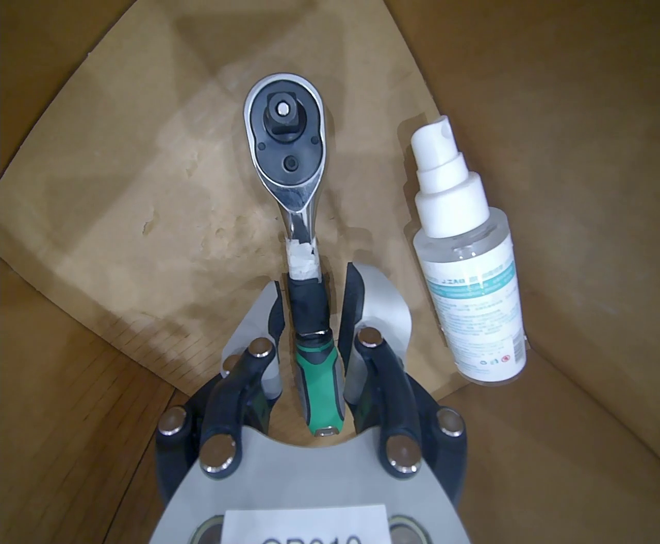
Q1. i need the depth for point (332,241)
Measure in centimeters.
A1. 13.2 cm

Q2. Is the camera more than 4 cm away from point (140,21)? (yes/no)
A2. yes

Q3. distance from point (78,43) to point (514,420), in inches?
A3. 11.5 in

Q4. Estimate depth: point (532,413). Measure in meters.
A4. 0.147 m

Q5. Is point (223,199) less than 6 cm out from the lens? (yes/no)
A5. no

